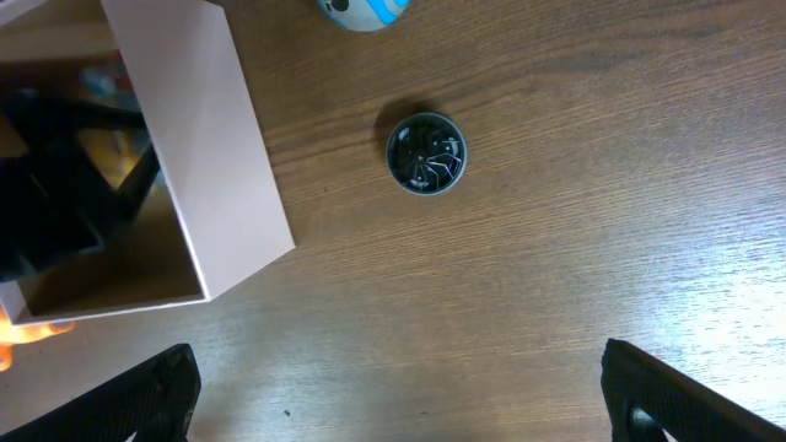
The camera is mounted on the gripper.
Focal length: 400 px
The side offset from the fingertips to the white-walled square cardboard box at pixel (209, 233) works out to 113mm to the left.
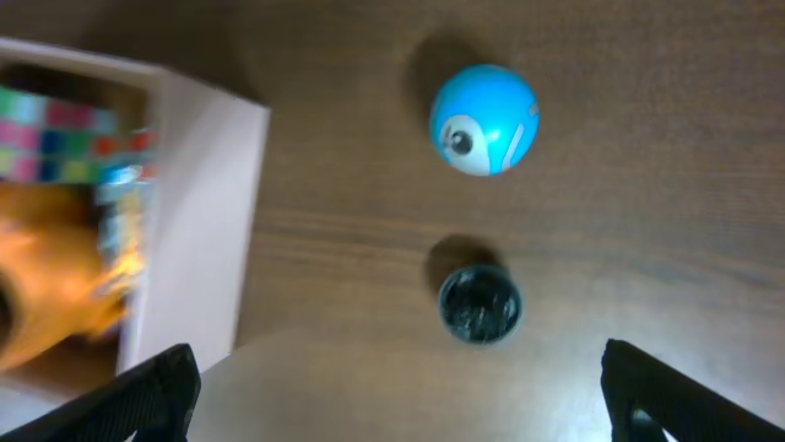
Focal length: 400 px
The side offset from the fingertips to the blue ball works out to 48mm to the right.
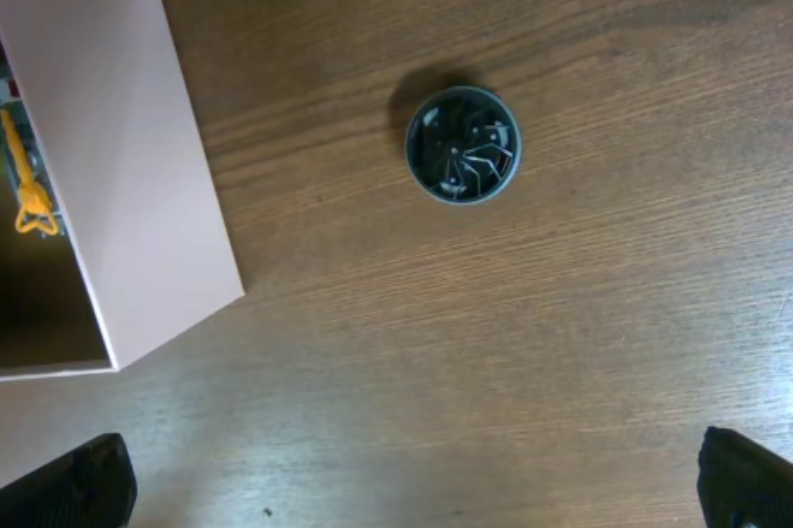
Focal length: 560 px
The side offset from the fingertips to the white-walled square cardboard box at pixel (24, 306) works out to 260mm to the left.
